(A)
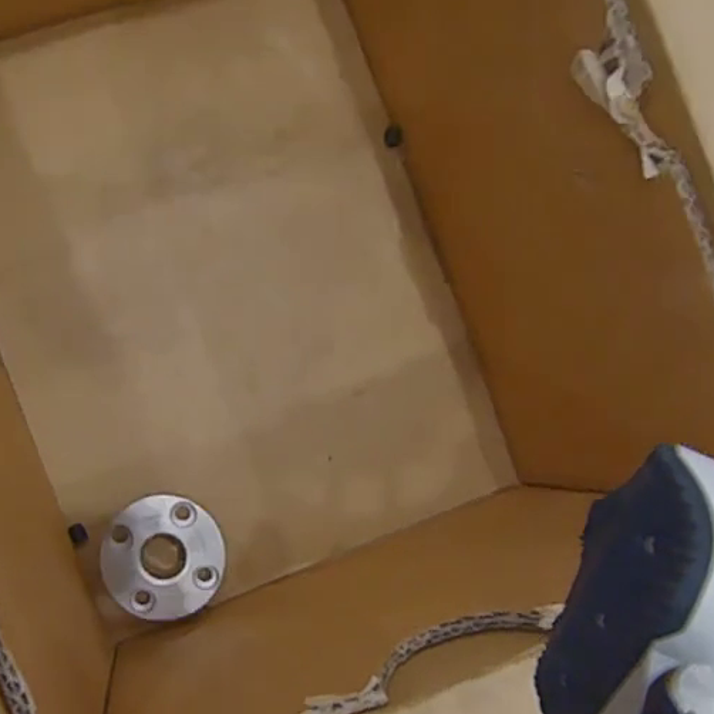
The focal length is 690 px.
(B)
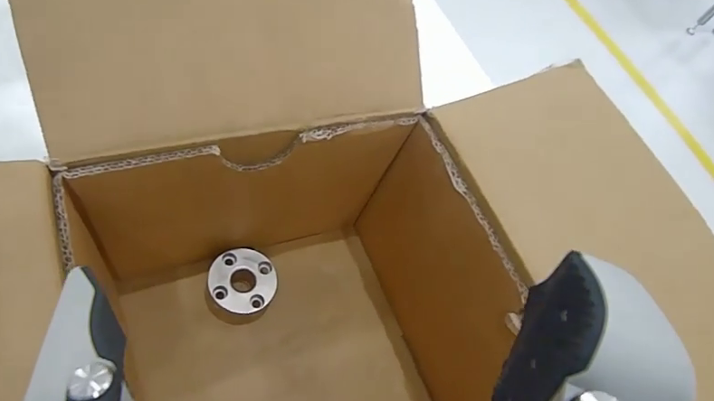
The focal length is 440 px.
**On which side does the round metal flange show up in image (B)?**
left

